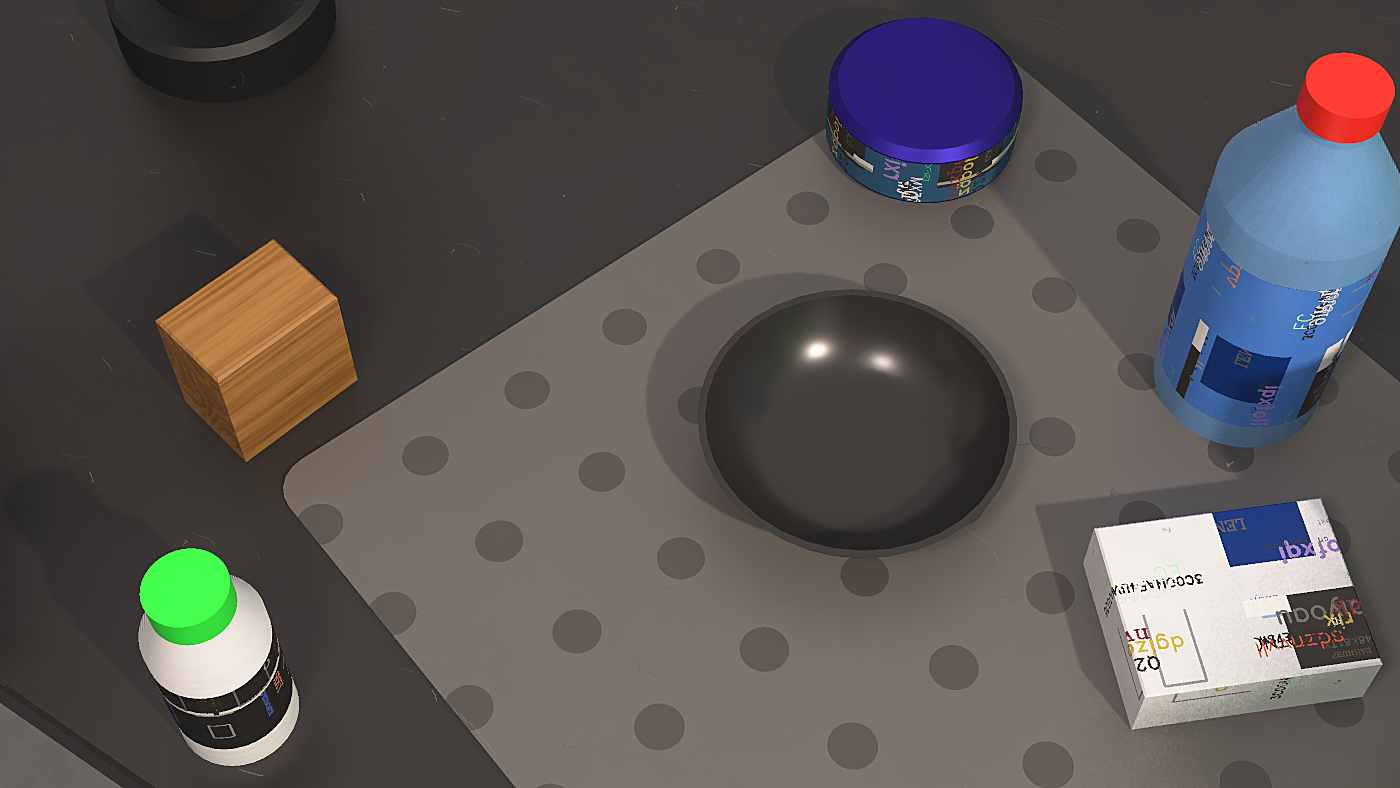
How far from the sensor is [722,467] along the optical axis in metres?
0.792

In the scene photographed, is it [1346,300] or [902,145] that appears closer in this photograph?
[1346,300]

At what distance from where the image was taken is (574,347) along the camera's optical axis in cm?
85.2

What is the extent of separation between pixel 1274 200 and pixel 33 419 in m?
0.496

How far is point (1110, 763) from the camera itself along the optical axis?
0.748 m

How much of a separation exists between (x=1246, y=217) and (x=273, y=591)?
392mm

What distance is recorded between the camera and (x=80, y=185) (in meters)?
0.903

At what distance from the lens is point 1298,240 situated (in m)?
0.720

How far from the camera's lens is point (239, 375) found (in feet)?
2.564

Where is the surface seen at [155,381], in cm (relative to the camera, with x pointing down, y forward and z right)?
(-0.5, 84.5, -22.6)

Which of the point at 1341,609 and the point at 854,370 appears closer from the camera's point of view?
the point at 1341,609

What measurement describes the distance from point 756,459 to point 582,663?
11.0 centimetres

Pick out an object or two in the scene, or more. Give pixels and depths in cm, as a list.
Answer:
- bowl [857,423]: 82.6 cm

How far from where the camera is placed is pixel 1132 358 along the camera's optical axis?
84.9 cm

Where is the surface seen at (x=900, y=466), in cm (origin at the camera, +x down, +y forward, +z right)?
(2.9, 81.5, 8.0)

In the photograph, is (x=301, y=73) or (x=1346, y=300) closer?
(x=1346, y=300)

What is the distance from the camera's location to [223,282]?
0.799m

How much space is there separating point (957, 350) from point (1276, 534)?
144 mm
